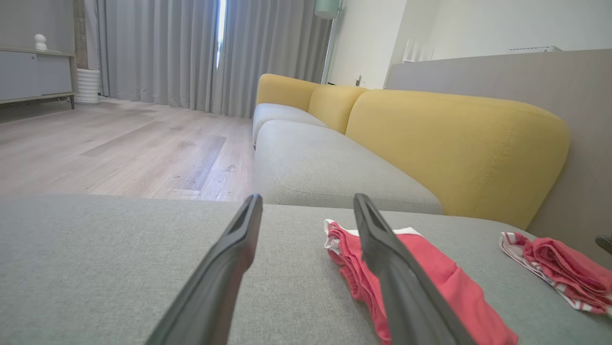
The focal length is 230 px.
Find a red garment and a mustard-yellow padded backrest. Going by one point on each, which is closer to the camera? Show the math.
Red garment: at (460, 290), depth ≈ 23.4 cm
Mustard-yellow padded backrest: at (479, 146), depth ≈ 69.4 cm
Comparison: 23.4 < 69.4
Closer: red garment
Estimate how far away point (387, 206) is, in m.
0.661
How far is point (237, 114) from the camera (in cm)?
342.8
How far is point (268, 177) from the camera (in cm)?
70.8
